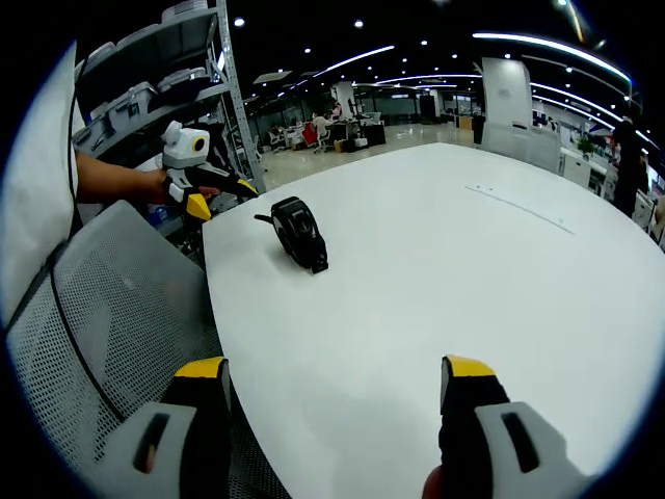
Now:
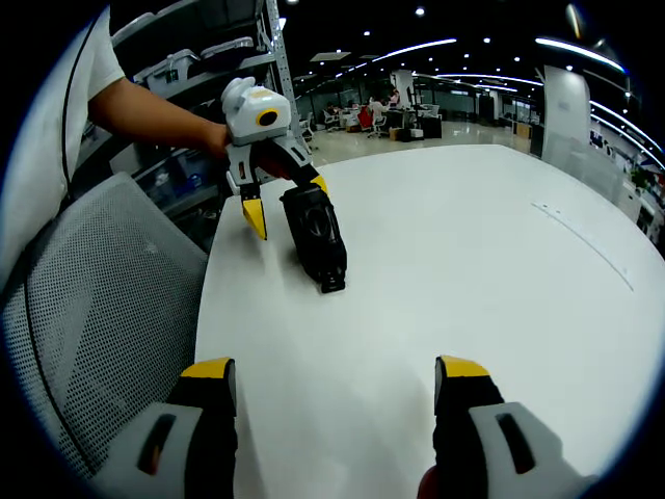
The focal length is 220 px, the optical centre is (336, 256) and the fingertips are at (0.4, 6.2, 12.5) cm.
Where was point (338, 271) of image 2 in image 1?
[322, 256]
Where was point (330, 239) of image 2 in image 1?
[312, 234]
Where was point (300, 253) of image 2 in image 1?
[291, 248]
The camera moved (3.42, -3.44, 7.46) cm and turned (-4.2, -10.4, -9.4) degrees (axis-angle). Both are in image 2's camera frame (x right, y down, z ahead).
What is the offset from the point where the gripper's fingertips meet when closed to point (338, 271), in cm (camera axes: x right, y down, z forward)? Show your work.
Match in image 1: (322, 256)
Lens distortion: small
Corrected for the turn = (322, 256) rotated by (4.2, 10.4, 9.4) degrees = (363, 241)
Parallax in y = 241 − 271 = -30 px
Pixels from centre = 241 − 256 = -15 px
Depth = (focal length × move down − pixels from centre × move ahead) ÷ parallax = (220 × (-3.44) − (-15) × 7.46) ÷ (-30) = (-756.8 − (-111.9)) ÷ (-30) = -644.9 ÷ (-30) = 21.5 cm
Right of the camera = (x − centre x) × depth ÷ focal length = (338 − 336) × 21.5 ÷ 220 = 0.2 cm
Down from the camera = (y − centre y) × depth ÷ focal length = (271 − 256) × 21.5 ÷ 220 = 1.5 cm
Offset = (right, down, depth) − fingertips = (0.2, 1.5, 21.5) − (0.4, 6.2, 12.5) = (-0.2, -4.7, 9.0) cm
If I closed now, would that point be between the fingertips? no
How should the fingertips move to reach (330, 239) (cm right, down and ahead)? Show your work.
Match in image 1: (312, 234)
Lens distortion: small
Corrected for the turn = (312, 234) rotated by (4.2, 10.4, 9.4) degrees = (357, 217)
Parallax in x = 357 − 330 = 27 px
Pixels from centre = 357 − 336 = 21 px
Depth = (focal length × move right − pixels from centre × move ahead) ÷ parallax = (220 × 3.42 − 21 × 7.46) ÷ 27 = (752.4 − 156.66) ÷ 27 = 595.74 ÷ 27 = 22.1 cm
Right of the camera = (x − centre x) × depth ÷ focal length = (330 − 336) × 22.1 ÷ 220 = -0.6 cm
Down from the camera = (y − centre y) × depth ÷ focal length = (239 − 256) × 22.1 ÷ 220 = -1.7 cm
Offset = (right, down, depth) − fingertips = (-0.6, -1.7, 22.1) − (0.4, 6.2, 12.5) = (-1.0, -7.9, 9.6) cm
If I closed now, would that point be between the fingertips? no
